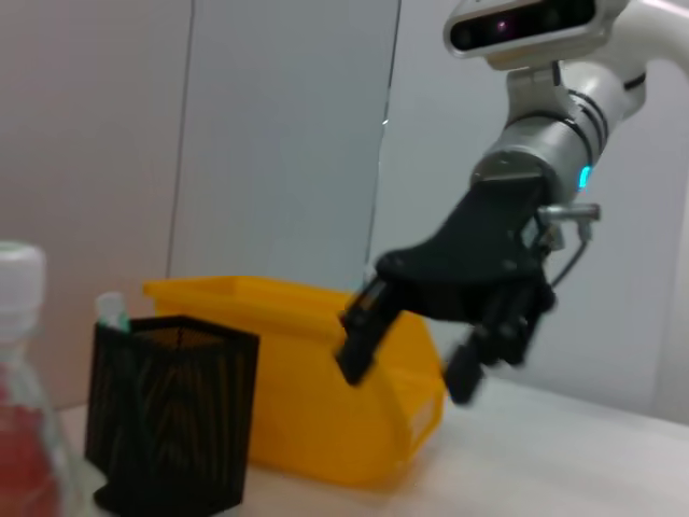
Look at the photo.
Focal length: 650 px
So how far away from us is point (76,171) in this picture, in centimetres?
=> 52.6 centimetres
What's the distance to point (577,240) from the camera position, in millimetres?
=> 847 millimetres
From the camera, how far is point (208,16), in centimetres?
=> 62.6 centimetres
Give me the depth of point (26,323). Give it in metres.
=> 0.145 metres
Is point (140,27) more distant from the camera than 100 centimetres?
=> No
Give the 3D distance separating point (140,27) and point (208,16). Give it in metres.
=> 0.087 metres
